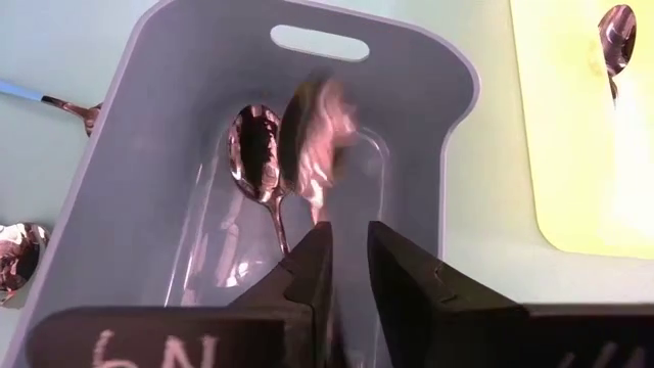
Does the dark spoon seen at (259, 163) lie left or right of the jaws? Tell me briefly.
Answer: For the dark spoon seen at (259, 163), it's left.
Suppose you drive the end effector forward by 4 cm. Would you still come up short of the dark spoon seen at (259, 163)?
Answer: Yes.
